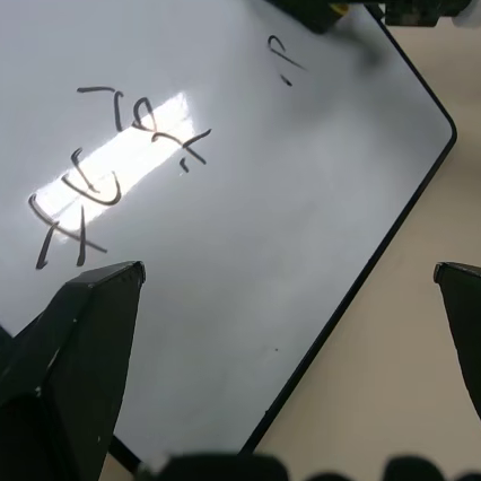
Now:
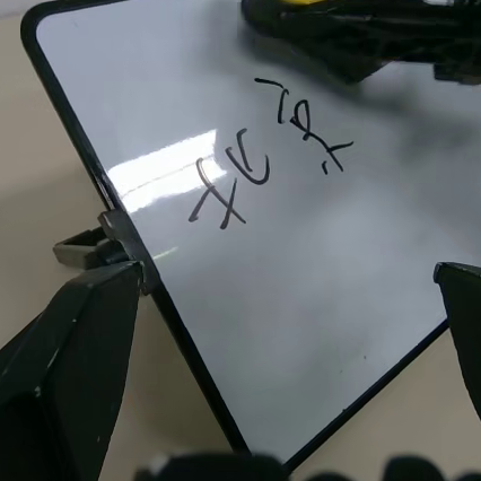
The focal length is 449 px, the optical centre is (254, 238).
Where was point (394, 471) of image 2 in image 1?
on the gripper
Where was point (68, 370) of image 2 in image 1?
on the gripper
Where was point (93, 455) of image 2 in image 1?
on the gripper
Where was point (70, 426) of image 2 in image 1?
on the gripper
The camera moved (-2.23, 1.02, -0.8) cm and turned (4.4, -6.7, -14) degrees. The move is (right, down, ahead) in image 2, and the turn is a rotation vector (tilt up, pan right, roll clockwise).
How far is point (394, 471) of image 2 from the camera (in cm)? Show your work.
Match in image 1: it moves with the camera, so can't triangulate
Depth by eye ≈ 6.0 cm
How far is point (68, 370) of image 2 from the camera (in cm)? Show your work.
Match in image 1: it moves with the camera, so can't triangulate
Depth by eye ≈ 6.6 cm
